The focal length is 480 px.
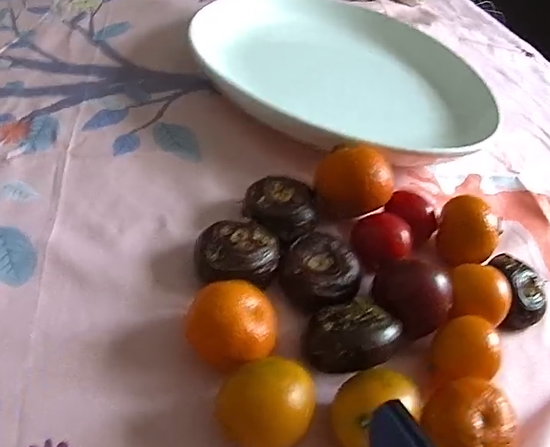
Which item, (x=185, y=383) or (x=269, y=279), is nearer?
(x=185, y=383)

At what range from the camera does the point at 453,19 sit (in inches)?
23.22

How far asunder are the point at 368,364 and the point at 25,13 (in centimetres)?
45.6

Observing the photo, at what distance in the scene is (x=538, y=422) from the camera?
7.79 inches

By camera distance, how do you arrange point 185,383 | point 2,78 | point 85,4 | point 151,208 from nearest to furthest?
point 185,383 < point 151,208 < point 2,78 < point 85,4

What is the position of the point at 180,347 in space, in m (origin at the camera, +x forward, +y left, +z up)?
(0.195, 0.040, -0.053)

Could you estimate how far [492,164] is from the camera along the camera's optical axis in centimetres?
35.1

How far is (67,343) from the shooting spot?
0.605ft

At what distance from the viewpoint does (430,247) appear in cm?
26.4

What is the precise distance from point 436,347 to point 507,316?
64 mm

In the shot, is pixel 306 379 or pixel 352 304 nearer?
pixel 306 379

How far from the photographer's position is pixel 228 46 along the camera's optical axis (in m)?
0.37

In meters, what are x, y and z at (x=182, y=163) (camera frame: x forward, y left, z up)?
(0.279, 0.054, 0.036)

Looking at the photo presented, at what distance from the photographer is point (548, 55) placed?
1426 mm

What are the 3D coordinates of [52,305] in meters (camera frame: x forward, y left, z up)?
(0.195, 0.100, -0.036)

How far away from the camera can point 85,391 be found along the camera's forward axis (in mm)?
171

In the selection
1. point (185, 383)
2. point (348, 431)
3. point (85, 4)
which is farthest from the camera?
point (85, 4)

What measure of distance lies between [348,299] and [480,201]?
0.10m

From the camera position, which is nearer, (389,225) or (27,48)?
(389,225)

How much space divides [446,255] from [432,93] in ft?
0.66

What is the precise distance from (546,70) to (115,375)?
615 millimetres

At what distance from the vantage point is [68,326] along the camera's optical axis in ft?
0.62

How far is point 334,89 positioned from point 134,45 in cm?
16.9
